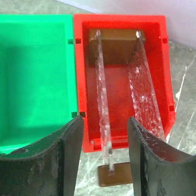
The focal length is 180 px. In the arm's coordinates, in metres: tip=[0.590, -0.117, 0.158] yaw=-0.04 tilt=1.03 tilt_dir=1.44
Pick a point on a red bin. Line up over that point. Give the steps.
Red bin: at (121, 24)
Where the gripper would land: (96, 121)
Gap right in the image ≈ 0.024 m
Gap up in the image ≈ 0.121 m
Image right, in the arm's axes = (cos(yaw), sin(yaw)) = (cos(-0.04), sin(-0.04)) = (0.999, -0.040)
Image up, in the arm's axes = (-sin(yaw), cos(yaw)) = (0.040, 0.999)
Move = gap right * image right + gap up * image up = 0.024 * (0.999, -0.040) + 0.121 * (0.040, 0.999) = (0.029, 0.120) m
New position = tip + move = (0.590, -0.117) + (0.029, 0.120) = (0.619, 0.003) m
Length of the move = sqrt(0.029^2 + 0.120^2) = 0.123 m
Already lined up (within 0.02 m)? 0.123 >= 0.02, so no
